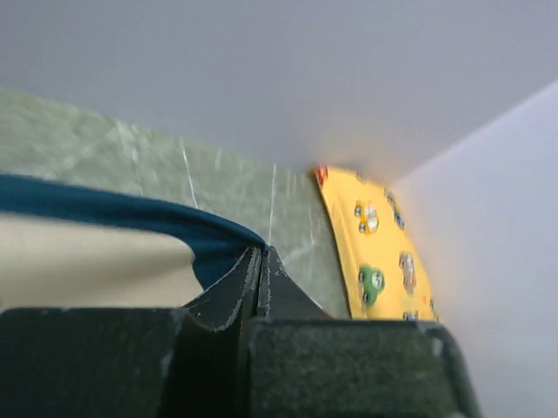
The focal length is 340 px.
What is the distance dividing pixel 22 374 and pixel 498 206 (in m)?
0.924

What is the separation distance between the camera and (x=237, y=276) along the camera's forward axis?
0.105 m

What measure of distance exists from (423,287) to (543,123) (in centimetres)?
44.9

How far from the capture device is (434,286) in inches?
34.33

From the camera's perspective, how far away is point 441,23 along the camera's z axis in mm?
561

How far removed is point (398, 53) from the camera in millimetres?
603

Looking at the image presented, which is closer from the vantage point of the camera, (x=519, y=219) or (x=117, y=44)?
(x=117, y=44)

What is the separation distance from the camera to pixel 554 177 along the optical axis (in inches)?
27.83

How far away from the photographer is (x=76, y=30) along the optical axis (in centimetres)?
47.7

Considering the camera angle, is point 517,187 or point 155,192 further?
point 517,187

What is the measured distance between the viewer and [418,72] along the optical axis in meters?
0.650

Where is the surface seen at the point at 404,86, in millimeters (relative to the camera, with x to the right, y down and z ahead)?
(252, -249, 677)

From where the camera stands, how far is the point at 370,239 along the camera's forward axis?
0.788 metres

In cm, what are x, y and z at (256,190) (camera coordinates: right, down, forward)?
(-4.6, -4.7, 76.0)

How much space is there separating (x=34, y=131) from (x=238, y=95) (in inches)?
13.21

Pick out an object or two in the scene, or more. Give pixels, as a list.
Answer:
- dark blue hem (132, 213)

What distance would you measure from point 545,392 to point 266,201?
676mm

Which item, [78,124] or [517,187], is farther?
[517,187]
